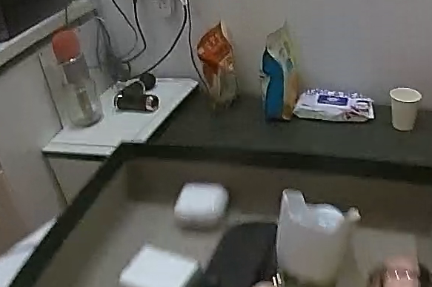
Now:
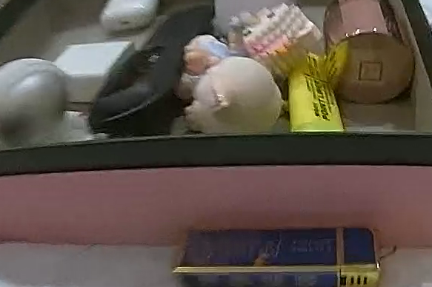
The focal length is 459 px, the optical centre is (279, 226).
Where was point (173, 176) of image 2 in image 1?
out of view
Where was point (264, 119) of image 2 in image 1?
out of view
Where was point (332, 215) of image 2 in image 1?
out of view
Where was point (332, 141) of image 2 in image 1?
out of view
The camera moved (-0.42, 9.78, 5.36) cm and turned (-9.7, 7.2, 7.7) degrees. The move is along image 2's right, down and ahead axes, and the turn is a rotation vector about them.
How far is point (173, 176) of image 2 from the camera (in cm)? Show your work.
Same point in image 1: out of view, so can't triangulate
Depth ≈ 16.1 cm
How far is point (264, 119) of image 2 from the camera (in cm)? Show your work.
Same point in image 1: out of view, so can't triangulate
Depth ≈ 19.8 cm
